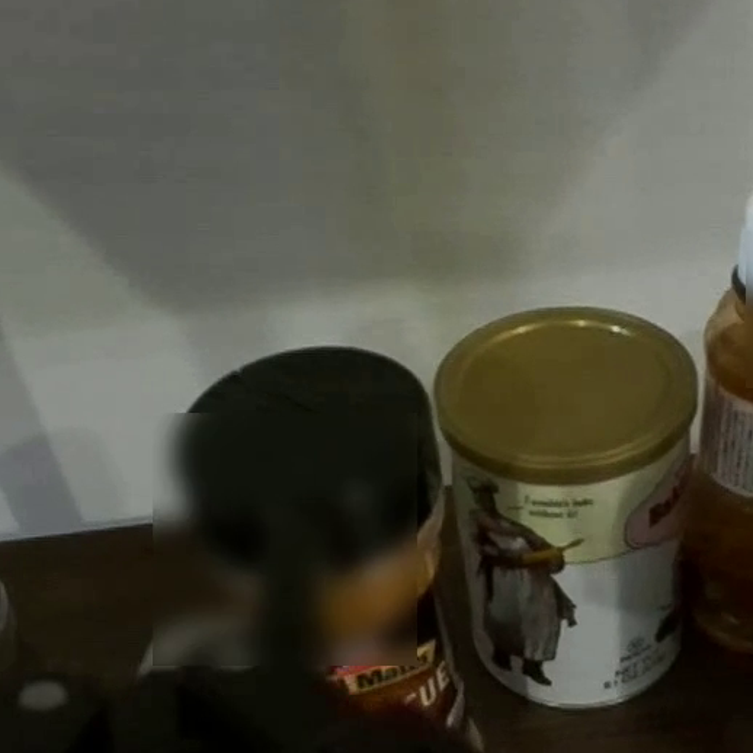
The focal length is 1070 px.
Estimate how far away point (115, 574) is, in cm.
39.7
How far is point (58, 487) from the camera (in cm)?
54.8
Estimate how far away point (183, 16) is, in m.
0.403
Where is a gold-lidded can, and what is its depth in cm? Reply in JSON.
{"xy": [564, 390], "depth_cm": 28.3}
